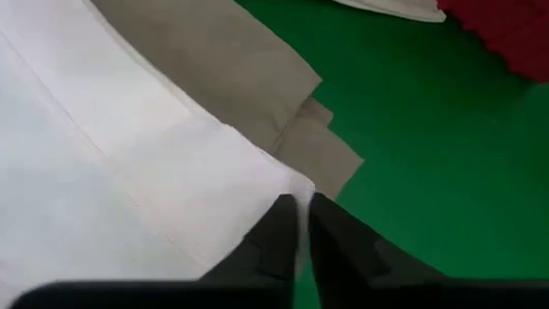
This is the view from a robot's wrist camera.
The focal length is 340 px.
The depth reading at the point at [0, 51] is 16.0 cm.
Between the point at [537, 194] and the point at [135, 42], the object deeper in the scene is the point at [537, 194].
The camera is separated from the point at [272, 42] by 21.2 cm.
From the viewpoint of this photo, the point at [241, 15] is 21.0 cm away.
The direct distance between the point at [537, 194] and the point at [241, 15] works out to 32.1 cm.
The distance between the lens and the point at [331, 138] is 21.1 cm.
